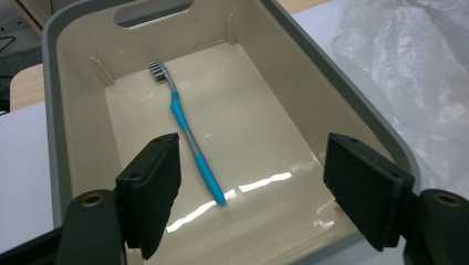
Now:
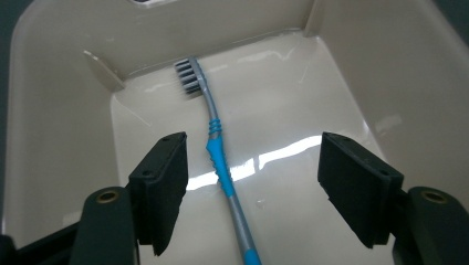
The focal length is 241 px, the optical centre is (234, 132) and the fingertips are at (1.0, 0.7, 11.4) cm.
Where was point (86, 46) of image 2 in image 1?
[92, 54]
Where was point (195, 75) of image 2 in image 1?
[161, 69]
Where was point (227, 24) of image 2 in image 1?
[179, 39]
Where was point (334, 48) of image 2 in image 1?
[247, 48]
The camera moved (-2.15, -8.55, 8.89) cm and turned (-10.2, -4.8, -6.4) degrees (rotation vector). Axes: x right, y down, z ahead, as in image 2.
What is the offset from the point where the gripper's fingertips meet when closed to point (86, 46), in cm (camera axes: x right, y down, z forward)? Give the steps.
In image 1: (92, 54)
Lens distortion: small
Corrected for the turn = (92, 54) rotated by (10.2, 4.8, 6.4) degrees = (120, -7)
Disparity in y = -7 - 46 = -53 px
Pixels from centre = -7 - 132 = -139 px
Depth = (focal length * move down - pixels from centre * move ahead) / disparity = (241 * (-8.55) - (-139) * 8.89) / (-53) = (-2060.55 - (-1235.71)) / (-53) = -824.84 / (-53) = 15.6 cm
Right of the camera = (x - centre x) * depth / focal length = (86 - 234) * 15.6 / 241 = -9.6 cm
Down from the camera = (y - centre y) * depth / focal length = (46 - 132) * 15.6 / 241 = -5.6 cm
Offset = (right, down, depth) - fingertips = (-9.6, -5.6, 15.6) - (1.0, 0.7, 11.4) = (-10.6, -6.3, 4.2) cm
Between the fingers? no
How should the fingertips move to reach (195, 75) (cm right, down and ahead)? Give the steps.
In image 1: (161, 69)
Lens distortion: small
Corrected for the turn = (161, 69) rotated by (10.2, 4.8, 6.4) degrees = (189, 15)
Disparity in y = 15 - 75 = -60 px
Pixels from centre = 15 - 132 = -117 px
Depth = (focal length * move down - pixels from centre * move ahead) / disparity = (241 * (-8.55) - (-117) * 8.89) / (-60) = (-2060.55 - (-1040.13)) / (-60) = -1020.42 / (-60) = 17.0 cm
Right of the camera = (x - centre x) * depth / focal length = (195 - 234) * 17.0 / 241 = -2.8 cm
Down from the camera = (y - centre y) * depth / focal length = (75 - 132) * 17.0 / 241 = -4.0 cm
Offset = (right, down, depth) - fingertips = (-2.8, -4.0, 17.0) - (1.0, 0.7, 11.4) = (-3.8, -4.7, 5.6) cm
Between the fingers? no
